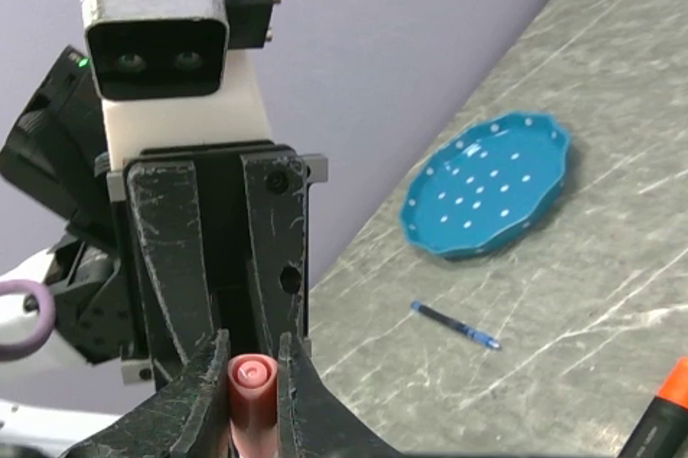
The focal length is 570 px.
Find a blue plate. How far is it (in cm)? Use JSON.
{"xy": [495, 179], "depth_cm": 61.8}
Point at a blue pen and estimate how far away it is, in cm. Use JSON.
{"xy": [485, 340], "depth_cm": 51.3}
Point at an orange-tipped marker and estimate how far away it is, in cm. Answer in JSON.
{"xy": [687, 392], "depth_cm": 36.3}
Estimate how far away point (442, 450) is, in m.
0.48
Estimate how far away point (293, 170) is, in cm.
18.7
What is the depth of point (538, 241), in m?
0.54
